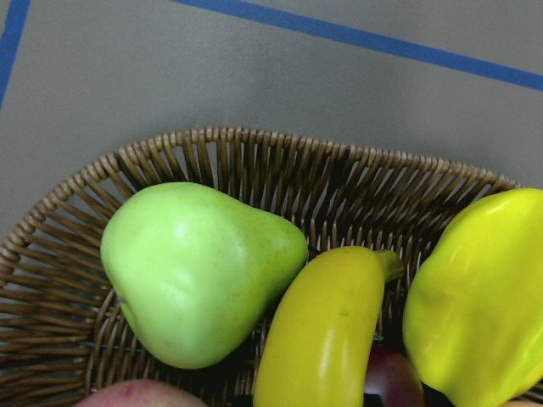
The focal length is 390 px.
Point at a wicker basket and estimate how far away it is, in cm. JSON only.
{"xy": [69, 343], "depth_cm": 18.8}
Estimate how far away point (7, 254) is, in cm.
16.4
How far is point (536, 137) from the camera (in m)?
0.243
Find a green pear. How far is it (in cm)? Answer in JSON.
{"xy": [197, 260], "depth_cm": 14.6}
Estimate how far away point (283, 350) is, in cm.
13.7
